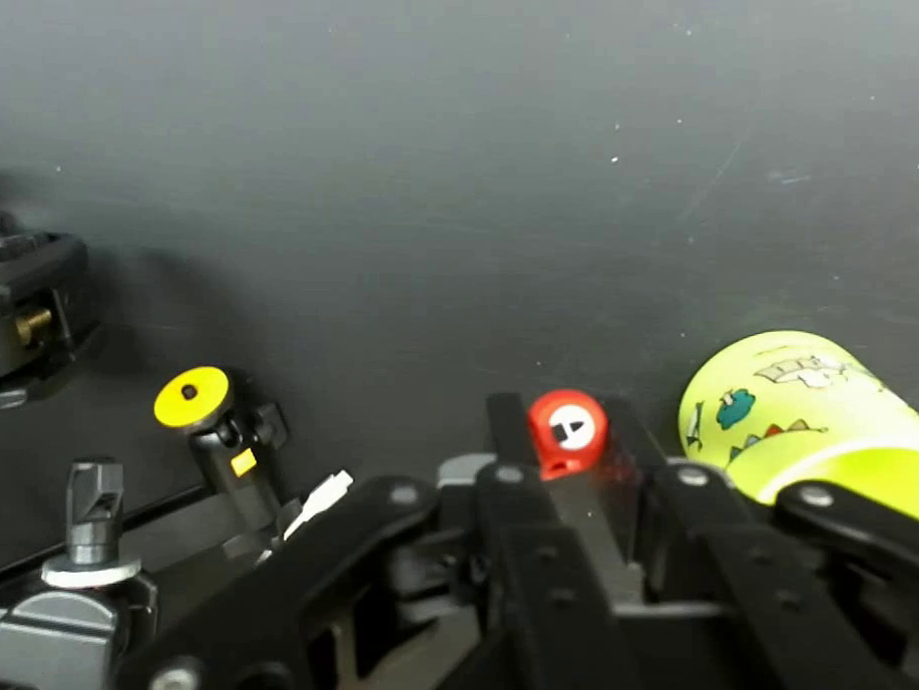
<question>i wonder if the yellow disc at (192, 394) is wider than 1.4 cm
Return JSON.</question>
<answer>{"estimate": true}</answer>
